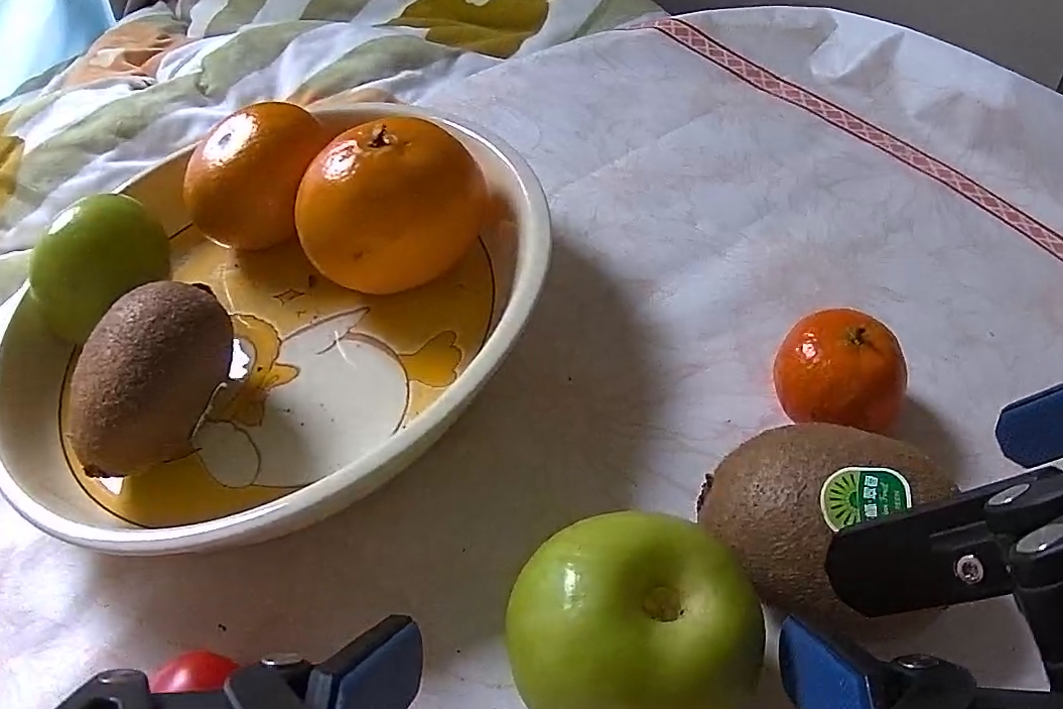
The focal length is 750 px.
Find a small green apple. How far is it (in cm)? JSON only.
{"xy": [634, 628], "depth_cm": 13.3}
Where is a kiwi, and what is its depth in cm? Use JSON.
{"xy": [152, 364], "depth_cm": 17.5}
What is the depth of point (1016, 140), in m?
0.276
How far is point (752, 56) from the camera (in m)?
0.346
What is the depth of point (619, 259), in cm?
25.7
